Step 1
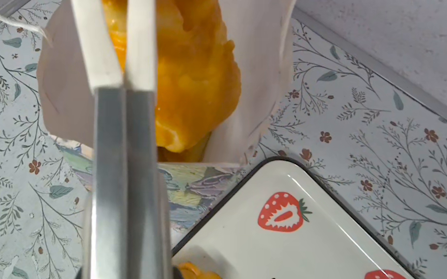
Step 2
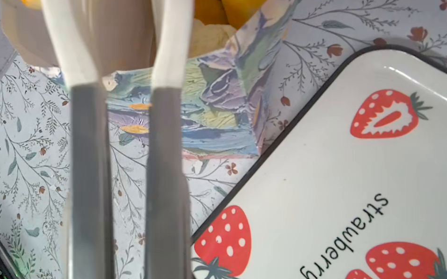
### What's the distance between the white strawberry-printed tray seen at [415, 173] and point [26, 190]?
48.8 centimeters

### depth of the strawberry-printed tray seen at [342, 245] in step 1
46.2 centimeters

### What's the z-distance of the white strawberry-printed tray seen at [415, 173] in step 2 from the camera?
37.0 centimeters

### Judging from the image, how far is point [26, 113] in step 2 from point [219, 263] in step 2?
36.9 centimeters

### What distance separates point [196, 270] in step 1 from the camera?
37.4 centimeters

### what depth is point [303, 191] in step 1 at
47.1 centimeters

